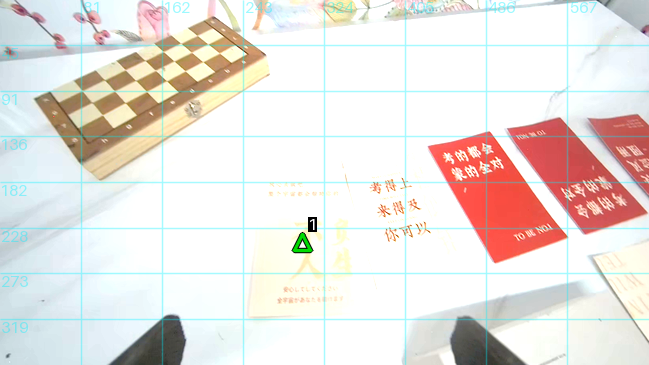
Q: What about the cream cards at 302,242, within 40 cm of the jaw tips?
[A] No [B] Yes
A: B
